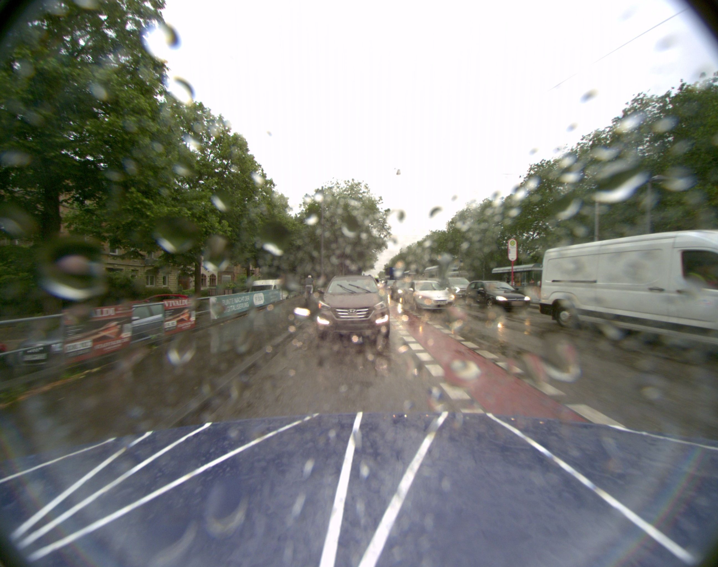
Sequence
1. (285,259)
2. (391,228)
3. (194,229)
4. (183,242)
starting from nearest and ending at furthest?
1. (194,229)
2. (183,242)
3. (285,259)
4. (391,228)

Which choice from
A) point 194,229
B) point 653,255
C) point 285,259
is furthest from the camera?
point 285,259

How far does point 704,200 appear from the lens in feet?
68.7

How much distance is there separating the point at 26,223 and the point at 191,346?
11388 millimetres

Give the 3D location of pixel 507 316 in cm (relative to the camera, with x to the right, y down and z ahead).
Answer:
(614, 125, 1054)

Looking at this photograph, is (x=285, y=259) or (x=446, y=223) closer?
(x=285, y=259)

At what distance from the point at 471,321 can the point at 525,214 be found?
3798cm

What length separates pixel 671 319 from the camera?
488 cm

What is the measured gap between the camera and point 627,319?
565 cm

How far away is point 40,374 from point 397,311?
449 inches

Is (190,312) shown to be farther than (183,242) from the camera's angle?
No

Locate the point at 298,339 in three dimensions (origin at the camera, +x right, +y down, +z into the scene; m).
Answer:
(-1.77, 1.51, 7.19)

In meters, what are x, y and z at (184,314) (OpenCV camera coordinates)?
(-4.61, 0.74, 6.62)

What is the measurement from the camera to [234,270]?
2174 inches

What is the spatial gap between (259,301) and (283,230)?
70.4ft

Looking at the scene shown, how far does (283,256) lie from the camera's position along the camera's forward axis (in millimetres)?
34977

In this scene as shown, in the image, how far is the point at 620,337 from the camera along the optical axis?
6487 mm

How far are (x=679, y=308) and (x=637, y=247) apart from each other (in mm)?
1494

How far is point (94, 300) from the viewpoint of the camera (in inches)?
721

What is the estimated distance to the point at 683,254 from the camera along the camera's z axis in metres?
4.74

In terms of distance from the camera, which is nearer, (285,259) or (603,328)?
(603,328)

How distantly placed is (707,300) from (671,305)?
503 mm

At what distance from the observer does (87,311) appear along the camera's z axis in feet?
58.6
